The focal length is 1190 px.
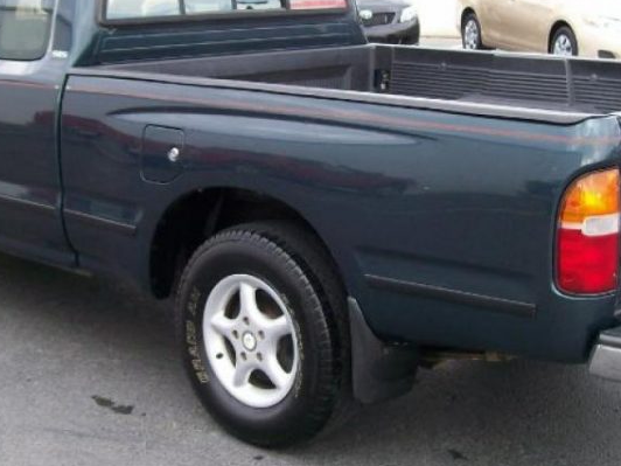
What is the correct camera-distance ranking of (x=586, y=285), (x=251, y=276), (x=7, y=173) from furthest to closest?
(x=7, y=173) > (x=251, y=276) > (x=586, y=285)

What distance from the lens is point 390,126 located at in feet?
12.3

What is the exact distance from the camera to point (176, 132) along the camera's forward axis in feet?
14.3

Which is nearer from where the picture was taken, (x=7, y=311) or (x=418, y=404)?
(x=418, y=404)

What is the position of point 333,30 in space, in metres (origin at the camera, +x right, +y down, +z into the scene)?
(0.11, -1.02, 5.98)

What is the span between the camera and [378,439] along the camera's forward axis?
4.46 metres

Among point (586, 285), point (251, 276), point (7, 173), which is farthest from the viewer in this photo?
point (7, 173)

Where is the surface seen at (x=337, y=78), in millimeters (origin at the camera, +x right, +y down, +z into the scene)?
(136, -764, 5886)

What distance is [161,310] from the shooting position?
6.01m

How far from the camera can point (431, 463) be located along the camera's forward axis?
4.27 metres

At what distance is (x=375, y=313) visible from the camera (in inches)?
153

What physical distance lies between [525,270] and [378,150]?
61cm

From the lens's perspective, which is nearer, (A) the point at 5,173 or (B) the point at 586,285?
(B) the point at 586,285

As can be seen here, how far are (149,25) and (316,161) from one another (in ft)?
5.12

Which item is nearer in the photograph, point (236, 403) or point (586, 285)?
point (586, 285)

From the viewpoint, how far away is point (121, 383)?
500 cm

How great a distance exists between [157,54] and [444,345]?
207cm

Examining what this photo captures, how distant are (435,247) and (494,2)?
13.1 m

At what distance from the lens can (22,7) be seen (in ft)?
16.8

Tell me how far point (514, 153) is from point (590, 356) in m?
0.65

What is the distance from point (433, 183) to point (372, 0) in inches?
498

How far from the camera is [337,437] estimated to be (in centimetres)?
447

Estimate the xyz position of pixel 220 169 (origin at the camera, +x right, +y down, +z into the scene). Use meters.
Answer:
(-0.32, -0.22, 4.20)
